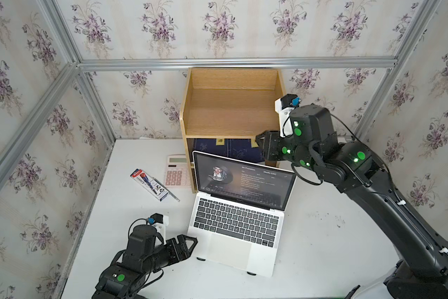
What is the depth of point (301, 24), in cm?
89.9
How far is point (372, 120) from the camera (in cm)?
116.8
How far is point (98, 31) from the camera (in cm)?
89.6
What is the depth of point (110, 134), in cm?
121.6
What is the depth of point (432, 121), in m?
0.857
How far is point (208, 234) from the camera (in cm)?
87.1
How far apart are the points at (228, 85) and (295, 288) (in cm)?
73.0
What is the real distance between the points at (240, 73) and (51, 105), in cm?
61.3
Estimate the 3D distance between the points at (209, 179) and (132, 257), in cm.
32.3
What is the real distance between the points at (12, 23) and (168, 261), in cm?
75.6
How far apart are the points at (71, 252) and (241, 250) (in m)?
0.611
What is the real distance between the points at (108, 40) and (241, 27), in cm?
47.6
